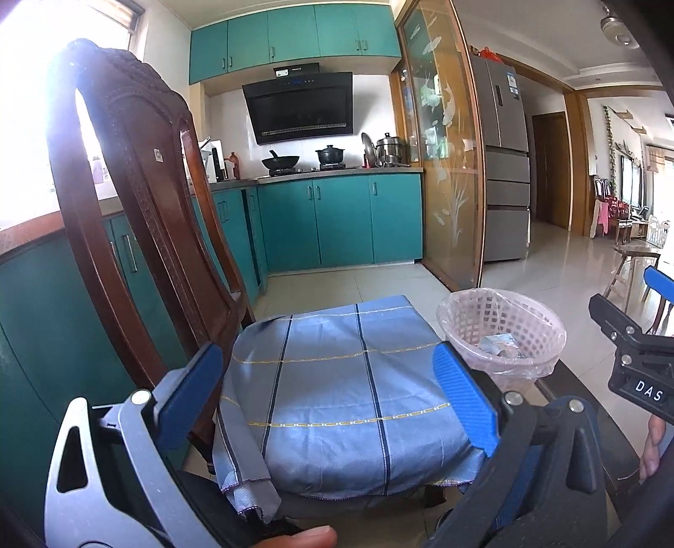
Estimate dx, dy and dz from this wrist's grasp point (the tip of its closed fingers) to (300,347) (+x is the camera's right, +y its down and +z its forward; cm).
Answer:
(-5.3, 12.3, 38.6)

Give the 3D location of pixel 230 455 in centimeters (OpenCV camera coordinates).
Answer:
(-11.3, 21.5, 23.0)

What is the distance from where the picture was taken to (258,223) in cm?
182.0

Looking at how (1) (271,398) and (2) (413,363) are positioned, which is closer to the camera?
(1) (271,398)

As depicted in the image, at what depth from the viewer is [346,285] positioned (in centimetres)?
182.5

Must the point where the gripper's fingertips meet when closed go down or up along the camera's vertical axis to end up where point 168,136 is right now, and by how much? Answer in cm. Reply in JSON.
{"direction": "up", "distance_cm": 27.9}

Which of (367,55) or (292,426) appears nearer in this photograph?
(292,426)

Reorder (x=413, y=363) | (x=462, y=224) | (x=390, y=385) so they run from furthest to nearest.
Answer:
(x=462, y=224)
(x=413, y=363)
(x=390, y=385)

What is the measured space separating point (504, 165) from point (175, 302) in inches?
91.24

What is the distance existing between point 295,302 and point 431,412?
1386 mm

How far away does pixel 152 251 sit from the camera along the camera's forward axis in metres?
0.280

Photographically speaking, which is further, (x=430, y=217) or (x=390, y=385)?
(x=430, y=217)

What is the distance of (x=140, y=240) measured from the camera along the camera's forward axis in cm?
27.0

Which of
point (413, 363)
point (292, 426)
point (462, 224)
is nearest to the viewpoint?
point (292, 426)

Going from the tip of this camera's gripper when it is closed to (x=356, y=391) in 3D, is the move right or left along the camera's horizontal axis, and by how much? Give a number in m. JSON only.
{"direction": "right", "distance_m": 0.048}

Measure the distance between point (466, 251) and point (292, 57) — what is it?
1.961m

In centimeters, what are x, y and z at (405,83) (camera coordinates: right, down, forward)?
(70.4, -166.9, 178.7)

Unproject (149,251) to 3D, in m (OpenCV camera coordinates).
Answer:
(-0.230, -0.025, 0.278)

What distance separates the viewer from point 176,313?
1.009 feet

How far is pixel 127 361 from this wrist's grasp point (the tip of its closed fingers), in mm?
216

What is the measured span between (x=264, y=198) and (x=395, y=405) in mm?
1799

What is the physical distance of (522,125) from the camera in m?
1.487

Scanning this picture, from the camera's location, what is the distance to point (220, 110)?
80.61 inches

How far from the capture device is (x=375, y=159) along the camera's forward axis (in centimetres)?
193.6

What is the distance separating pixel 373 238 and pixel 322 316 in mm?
1480

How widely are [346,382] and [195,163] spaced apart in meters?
0.530

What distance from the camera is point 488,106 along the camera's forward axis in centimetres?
146.6
